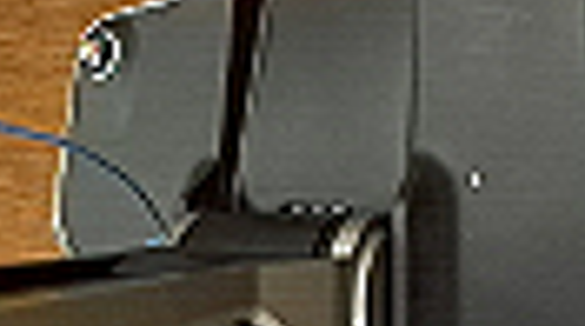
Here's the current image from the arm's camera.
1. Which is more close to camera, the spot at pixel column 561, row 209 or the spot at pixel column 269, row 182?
spot at pixel column 561, row 209
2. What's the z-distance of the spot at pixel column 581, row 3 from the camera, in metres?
0.443
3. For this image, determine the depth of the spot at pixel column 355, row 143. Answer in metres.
0.544
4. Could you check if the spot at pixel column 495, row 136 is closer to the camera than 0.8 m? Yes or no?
yes
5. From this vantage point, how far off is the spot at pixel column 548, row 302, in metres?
0.421
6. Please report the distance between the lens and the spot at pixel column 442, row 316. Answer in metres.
0.444
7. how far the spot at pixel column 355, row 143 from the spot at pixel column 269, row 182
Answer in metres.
0.096
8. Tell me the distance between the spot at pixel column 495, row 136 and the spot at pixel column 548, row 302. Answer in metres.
0.123
